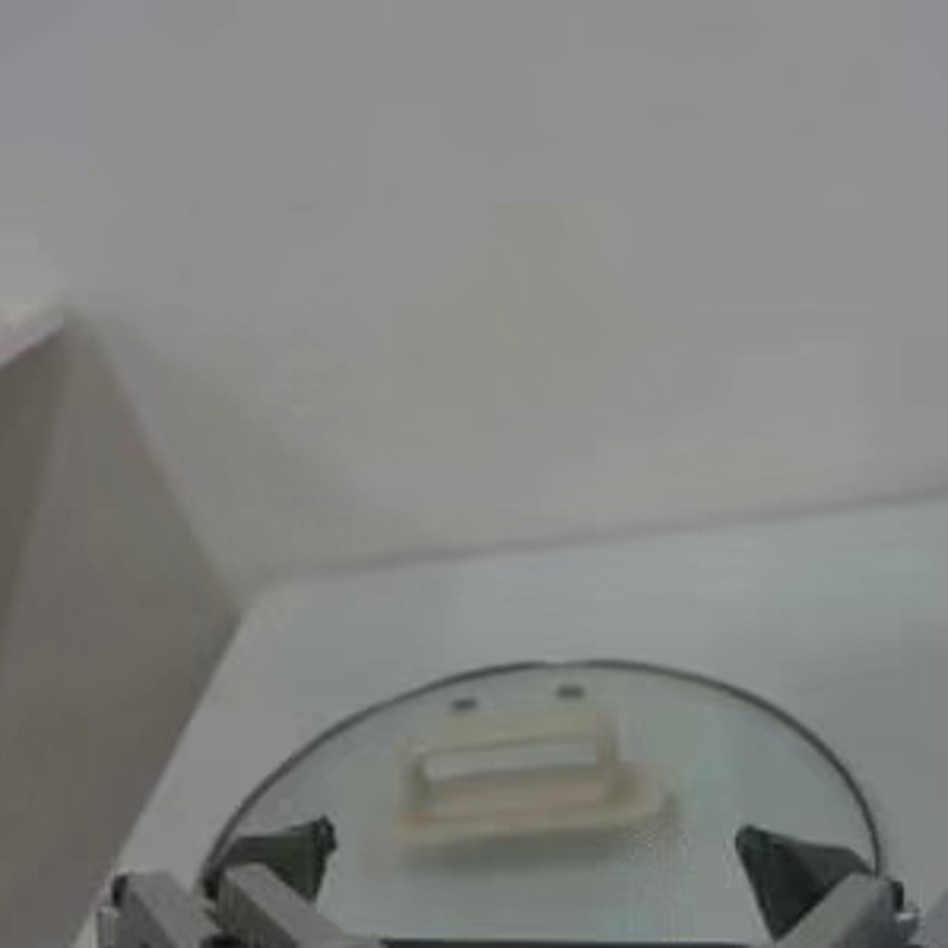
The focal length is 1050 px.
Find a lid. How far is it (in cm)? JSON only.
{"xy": [540, 791], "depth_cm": 40.5}
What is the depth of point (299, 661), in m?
0.602
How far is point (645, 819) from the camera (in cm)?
40.3
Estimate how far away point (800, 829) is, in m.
0.419
